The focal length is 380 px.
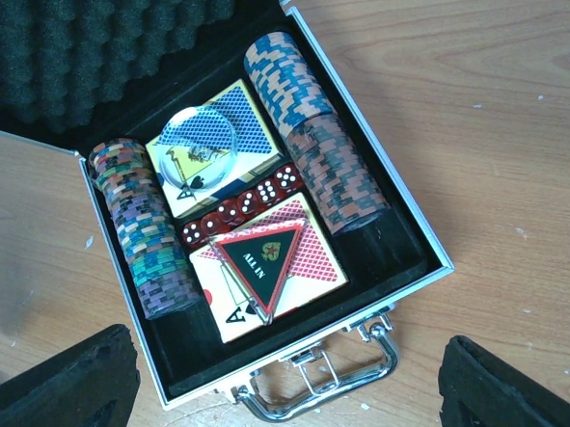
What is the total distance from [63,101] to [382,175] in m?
0.22

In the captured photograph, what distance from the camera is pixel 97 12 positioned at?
211mm

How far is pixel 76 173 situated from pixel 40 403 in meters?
0.33

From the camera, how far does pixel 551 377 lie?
209 millimetres

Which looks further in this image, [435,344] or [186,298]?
[186,298]

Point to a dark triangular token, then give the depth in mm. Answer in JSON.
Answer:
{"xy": [261, 258], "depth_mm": 240}

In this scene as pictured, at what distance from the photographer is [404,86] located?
26.0cm

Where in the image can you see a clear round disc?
[199,142]

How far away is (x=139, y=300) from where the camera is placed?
10.61 inches

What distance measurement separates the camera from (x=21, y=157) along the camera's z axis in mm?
372

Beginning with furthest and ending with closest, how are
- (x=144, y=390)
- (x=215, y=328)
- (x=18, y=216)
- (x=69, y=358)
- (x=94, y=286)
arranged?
1. (x=18, y=216)
2. (x=94, y=286)
3. (x=144, y=390)
4. (x=215, y=328)
5. (x=69, y=358)

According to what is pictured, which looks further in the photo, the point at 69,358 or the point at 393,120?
the point at 393,120

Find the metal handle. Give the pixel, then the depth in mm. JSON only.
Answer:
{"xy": [348, 382], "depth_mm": 234}

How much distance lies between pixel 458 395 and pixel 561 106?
0.723 ft

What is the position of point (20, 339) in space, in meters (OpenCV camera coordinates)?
(-0.239, 0.114, 0.337)

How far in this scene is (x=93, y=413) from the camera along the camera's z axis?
0.255 ft

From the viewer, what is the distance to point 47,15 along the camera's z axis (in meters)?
0.20

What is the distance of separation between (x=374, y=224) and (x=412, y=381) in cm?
10.0

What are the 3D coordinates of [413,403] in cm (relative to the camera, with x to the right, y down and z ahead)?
(7.9, 11.7, 22.9)

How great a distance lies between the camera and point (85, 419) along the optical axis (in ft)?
0.25
